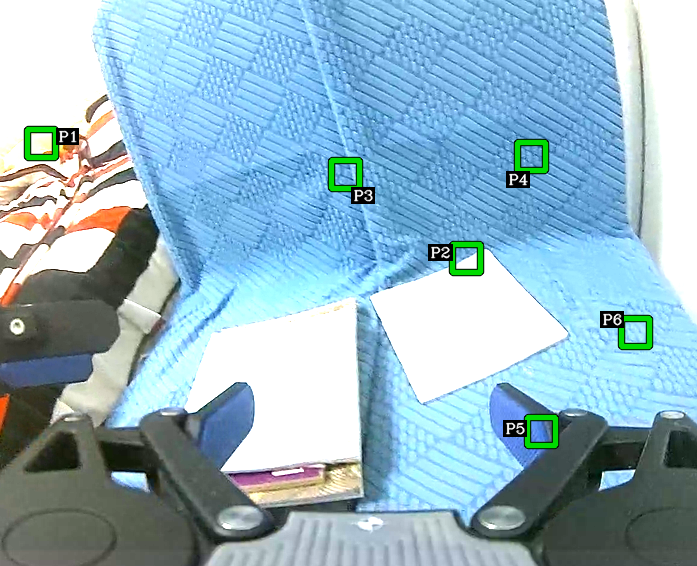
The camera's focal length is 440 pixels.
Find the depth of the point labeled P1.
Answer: About 1354 millimetres.
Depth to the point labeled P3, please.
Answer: About 604 millimetres.
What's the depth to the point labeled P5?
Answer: About 97 millimetres.
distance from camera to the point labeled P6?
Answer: About 420 millimetres.
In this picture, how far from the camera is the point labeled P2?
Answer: About 608 millimetres.
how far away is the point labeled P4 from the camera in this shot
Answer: About 528 millimetres.
